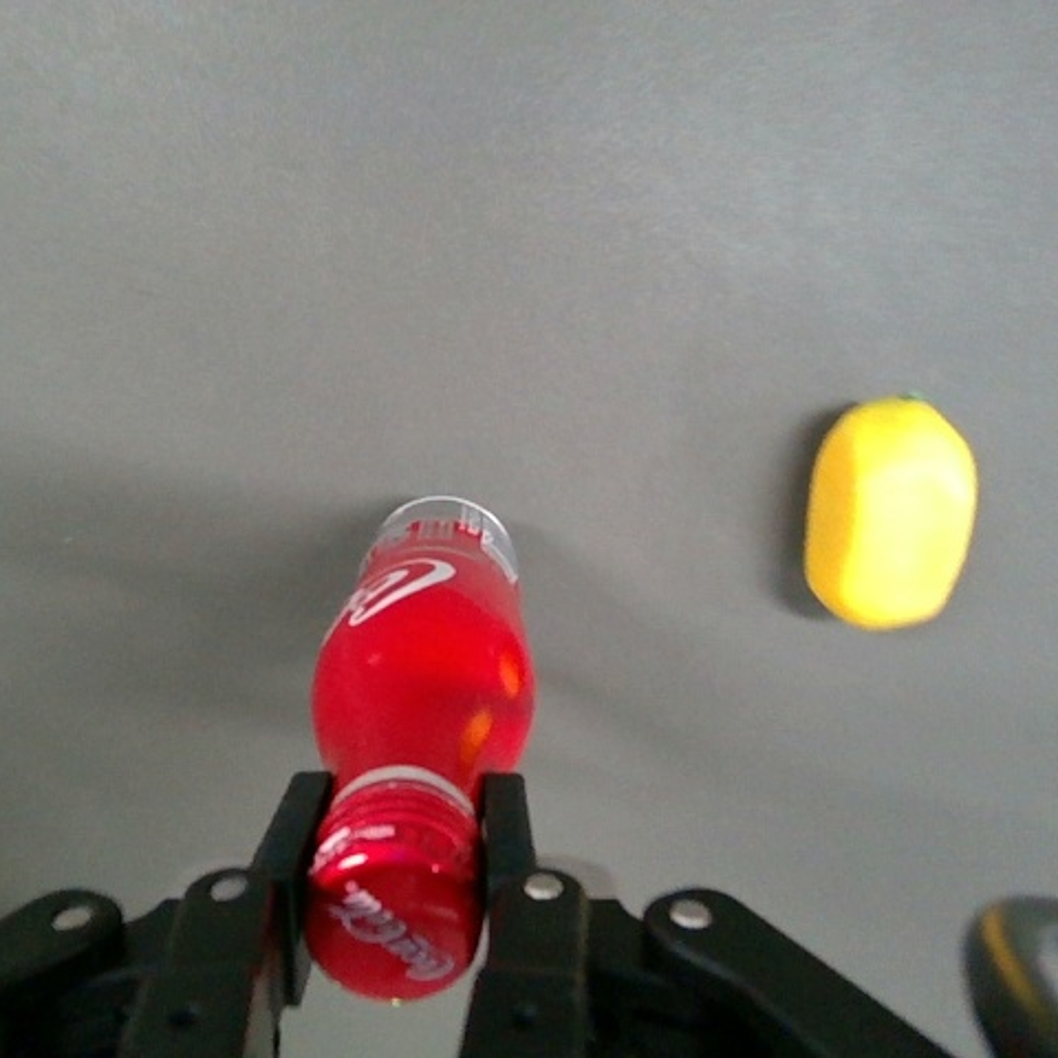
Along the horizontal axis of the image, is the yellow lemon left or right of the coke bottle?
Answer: Right
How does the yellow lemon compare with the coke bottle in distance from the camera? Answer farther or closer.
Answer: Farther
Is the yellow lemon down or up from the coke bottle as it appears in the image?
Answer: Up
